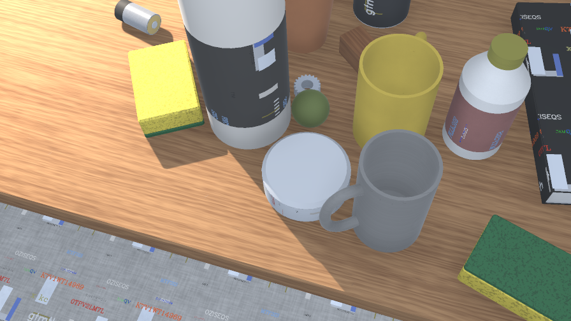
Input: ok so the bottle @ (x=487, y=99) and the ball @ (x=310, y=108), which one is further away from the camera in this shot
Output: ball
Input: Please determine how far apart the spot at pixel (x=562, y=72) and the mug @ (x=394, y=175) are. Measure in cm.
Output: 22.6
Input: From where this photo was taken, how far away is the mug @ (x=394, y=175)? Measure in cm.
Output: 54.3
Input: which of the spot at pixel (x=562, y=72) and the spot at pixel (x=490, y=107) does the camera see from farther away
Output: spot at pixel (x=562, y=72)
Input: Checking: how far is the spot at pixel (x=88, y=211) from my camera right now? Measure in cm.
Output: 57.5
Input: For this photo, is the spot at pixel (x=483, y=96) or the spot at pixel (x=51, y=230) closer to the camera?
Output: spot at pixel (x=483, y=96)
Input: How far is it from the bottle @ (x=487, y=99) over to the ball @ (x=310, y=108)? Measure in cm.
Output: 16.9
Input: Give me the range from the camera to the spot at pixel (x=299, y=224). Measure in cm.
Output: 55.8
